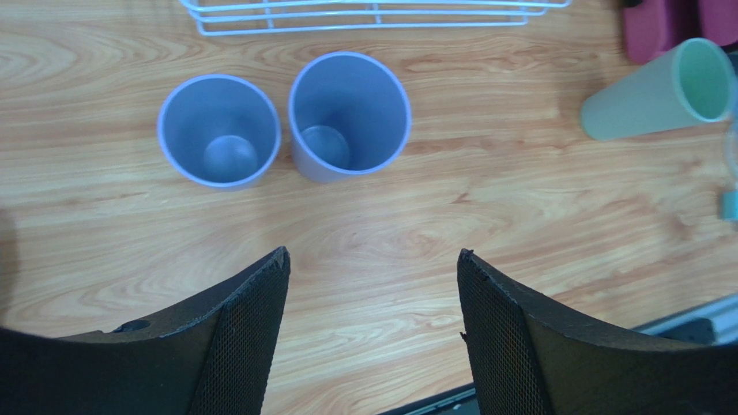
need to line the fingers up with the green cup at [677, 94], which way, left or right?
right

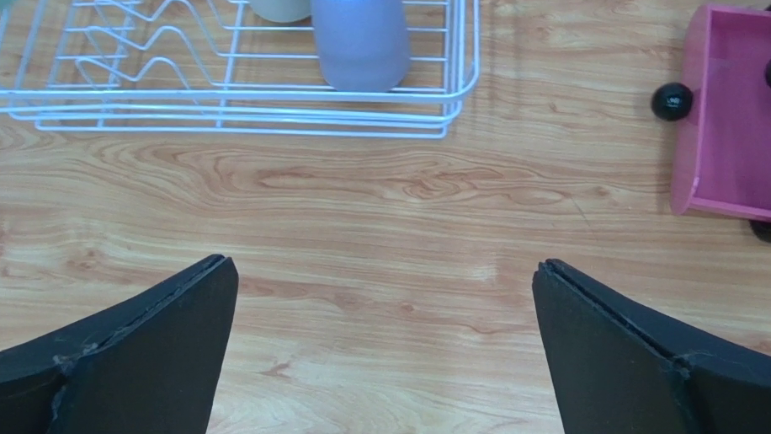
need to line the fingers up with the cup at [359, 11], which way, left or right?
left

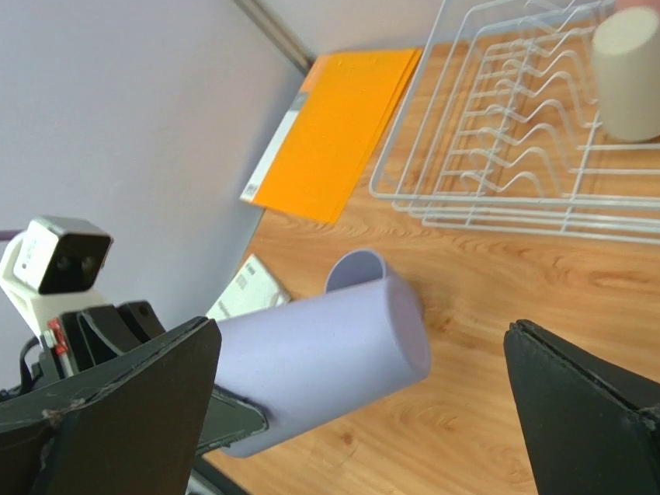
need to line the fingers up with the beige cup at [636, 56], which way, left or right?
right

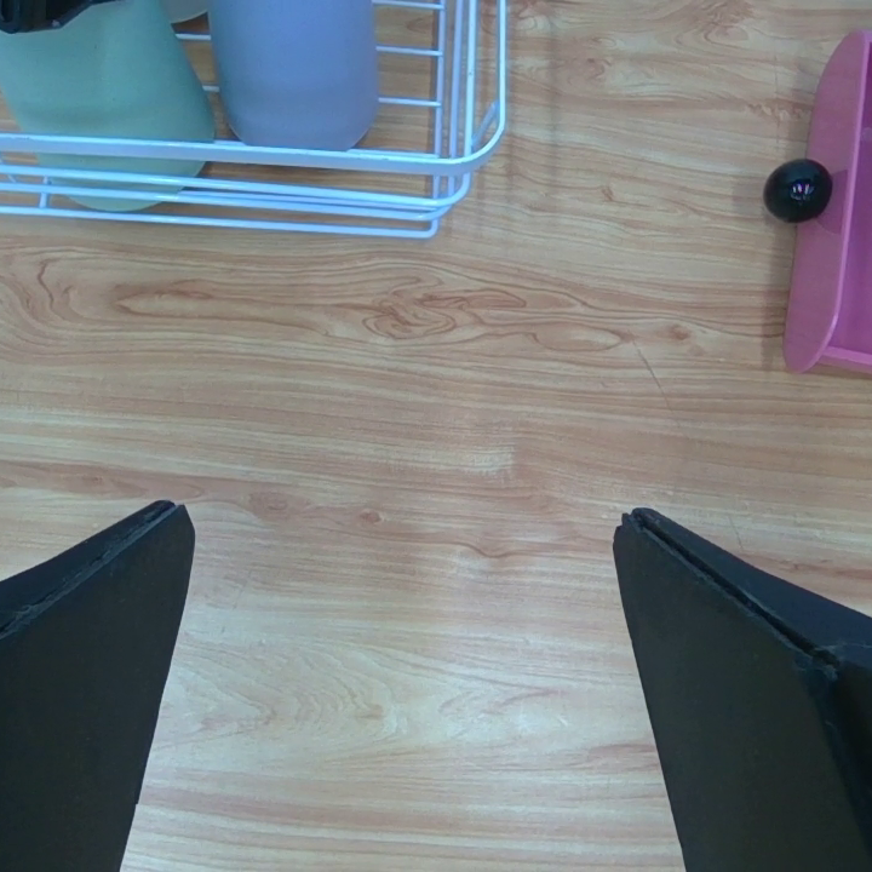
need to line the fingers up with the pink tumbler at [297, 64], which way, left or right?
left

